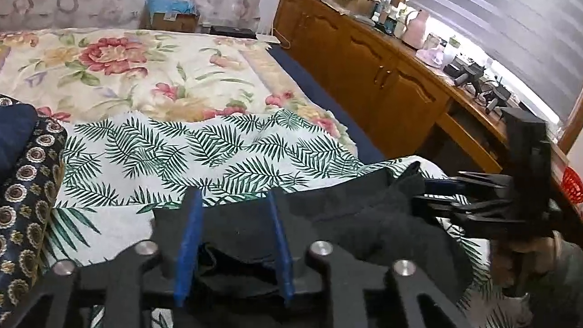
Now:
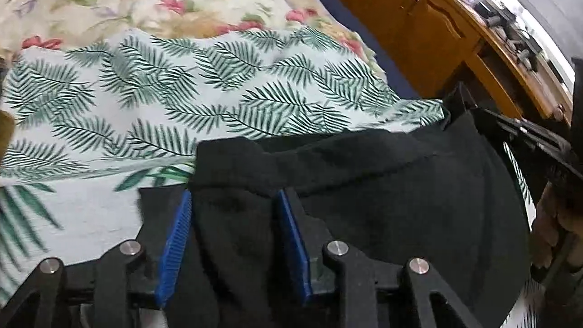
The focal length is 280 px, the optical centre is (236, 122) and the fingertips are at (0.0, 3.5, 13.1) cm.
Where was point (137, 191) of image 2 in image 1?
[152, 213]
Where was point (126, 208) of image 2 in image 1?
[144, 224]
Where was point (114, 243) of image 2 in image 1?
[130, 244]
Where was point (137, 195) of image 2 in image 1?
[152, 215]
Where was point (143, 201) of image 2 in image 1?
[156, 220]
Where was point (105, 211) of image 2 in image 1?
[128, 225]
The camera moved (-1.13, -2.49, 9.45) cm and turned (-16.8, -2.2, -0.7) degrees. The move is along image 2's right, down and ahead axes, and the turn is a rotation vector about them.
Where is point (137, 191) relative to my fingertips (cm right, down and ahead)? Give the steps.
Same point in image 1: (152, 213)
Lens distortion: too large to triangulate
Depth ≈ 13.1 cm
Right of the camera ≈ -5.0 cm
Down from the camera ≈ 3.5 cm
Offset = (right, down, depth) - fingertips = (-5.0, 3.5, 13.1) - (0.0, 3.5, 13.1) = (-5.0, 0.0, 0.0) cm
Between the fingers? maybe
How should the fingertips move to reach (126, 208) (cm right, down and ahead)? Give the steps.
Same point in image 1: (144, 224)
Lens distortion: large, but it has little effect on this depth
Corrected for the turn = (144, 224) rotated by (16.8, 2.2, 0.7) degrees = (160, 136)
Disparity in y = 136 - 208 = -72 px
Pixels from centre = 136 - 122 = 14 px
Depth = (focal length × move down - pixels from centre × move ahead) / disparity = (280 × (-2.49) - 14 × 9.45) / (-72) = (-697.2 - 132.3) / (-72) = -829.5 / (-72) = 11.5 cm
Right of the camera ≈ -5.0 cm
Down from the camera ≈ 3.9 cm
Offset = (right, down, depth) - fingertips = (-5.0, 3.9, 11.5) - (0.0, 3.5, 13.1) = (-5.0, 0.4, -1.6) cm
Between the fingers? maybe
